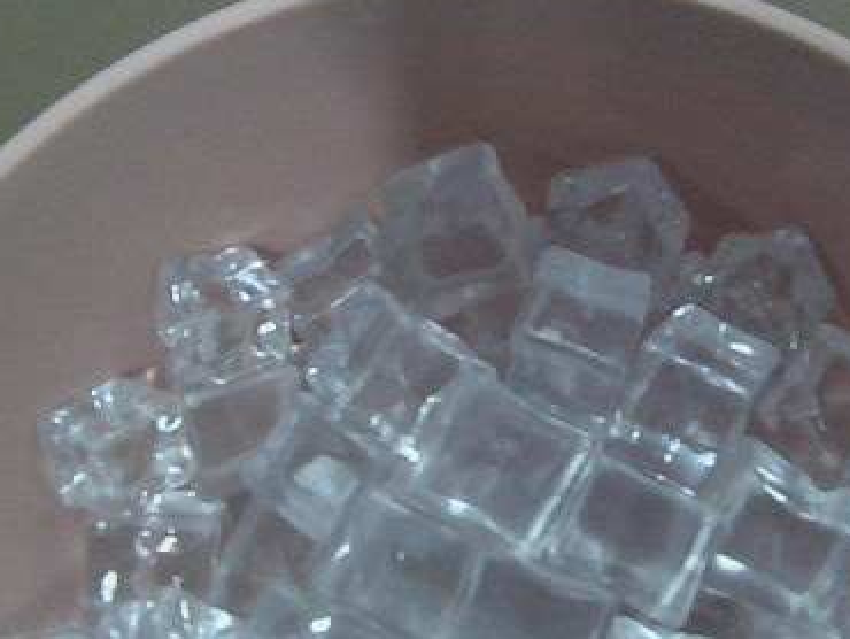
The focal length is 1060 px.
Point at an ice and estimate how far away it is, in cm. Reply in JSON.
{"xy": [113, 444], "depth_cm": 19.2}
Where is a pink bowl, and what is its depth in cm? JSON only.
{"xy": [263, 118], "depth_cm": 17.3}
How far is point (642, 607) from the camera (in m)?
0.179
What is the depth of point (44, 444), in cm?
18.8
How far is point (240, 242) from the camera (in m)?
0.199
